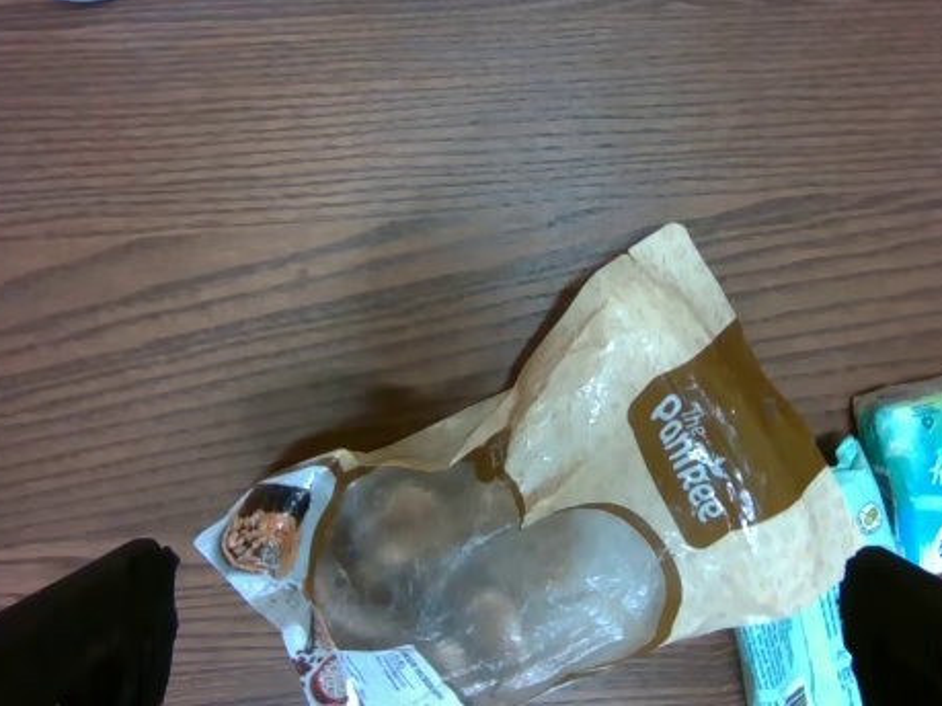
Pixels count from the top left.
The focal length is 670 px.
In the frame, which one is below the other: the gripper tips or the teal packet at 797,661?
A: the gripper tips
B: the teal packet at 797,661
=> B
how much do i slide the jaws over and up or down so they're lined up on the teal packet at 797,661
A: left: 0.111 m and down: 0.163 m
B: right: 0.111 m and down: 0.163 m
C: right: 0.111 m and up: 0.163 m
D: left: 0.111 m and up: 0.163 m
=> B
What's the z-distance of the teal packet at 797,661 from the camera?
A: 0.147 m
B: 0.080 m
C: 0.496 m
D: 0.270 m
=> D
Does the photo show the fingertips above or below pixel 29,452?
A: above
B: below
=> B
